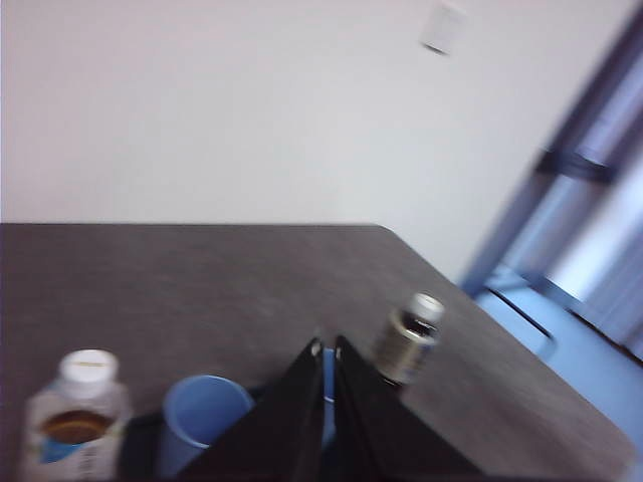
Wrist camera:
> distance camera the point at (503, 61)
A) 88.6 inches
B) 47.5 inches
B
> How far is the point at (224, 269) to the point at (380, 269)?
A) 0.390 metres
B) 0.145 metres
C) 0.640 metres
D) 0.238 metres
A
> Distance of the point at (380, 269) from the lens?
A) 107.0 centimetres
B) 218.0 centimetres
A
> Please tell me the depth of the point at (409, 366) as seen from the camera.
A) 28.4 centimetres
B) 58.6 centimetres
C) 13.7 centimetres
B
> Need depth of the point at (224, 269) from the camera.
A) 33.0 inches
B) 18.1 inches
A
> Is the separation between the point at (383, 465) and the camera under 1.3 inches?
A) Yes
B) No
B
